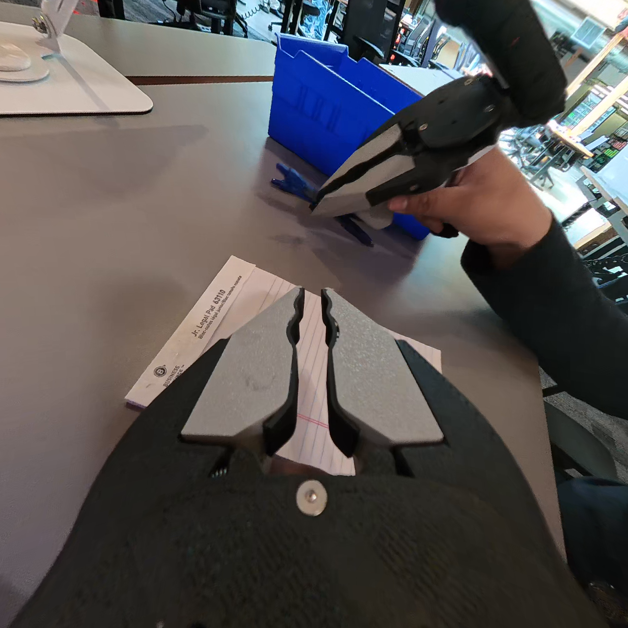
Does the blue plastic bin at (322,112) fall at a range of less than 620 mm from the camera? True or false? True.
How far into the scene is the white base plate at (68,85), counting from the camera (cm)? 26.4 cm.
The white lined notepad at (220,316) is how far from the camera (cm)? 18.7 cm.
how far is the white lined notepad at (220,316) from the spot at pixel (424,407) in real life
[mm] 152 mm.
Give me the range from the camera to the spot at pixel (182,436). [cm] 6.4 cm.
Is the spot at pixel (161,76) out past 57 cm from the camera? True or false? False.
